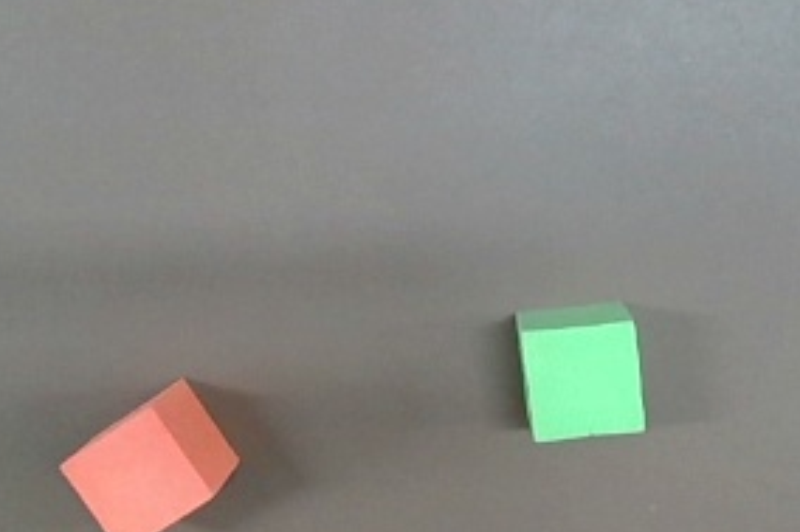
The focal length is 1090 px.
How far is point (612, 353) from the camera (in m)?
0.560
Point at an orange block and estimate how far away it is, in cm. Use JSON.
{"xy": [150, 465], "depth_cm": 57.6}
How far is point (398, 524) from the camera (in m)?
0.635
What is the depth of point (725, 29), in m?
0.598
